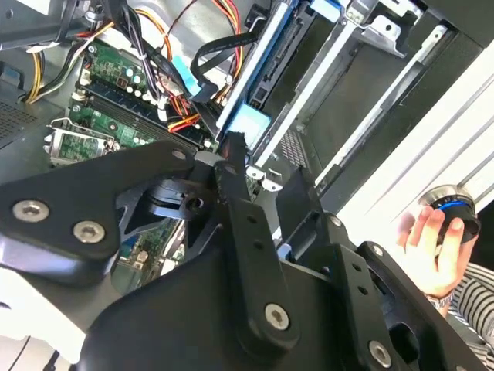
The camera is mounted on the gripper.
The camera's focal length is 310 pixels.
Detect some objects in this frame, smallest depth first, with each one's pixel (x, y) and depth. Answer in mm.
- metal drive bracket: [383, 33]; 174 mm
- black ribbon cable: [227, 45]; 217 mm
- metal drive bracket: [271, 180]; 226 mm
- black ribbon cable: [69, 11]; 234 mm
- yellow and red wire: [175, 127]; 286 mm
- green circuit board: [104, 61]; 321 mm
- green circuit board: [128, 137]; 364 mm
- silver wristwatch: [438, 304]; 446 mm

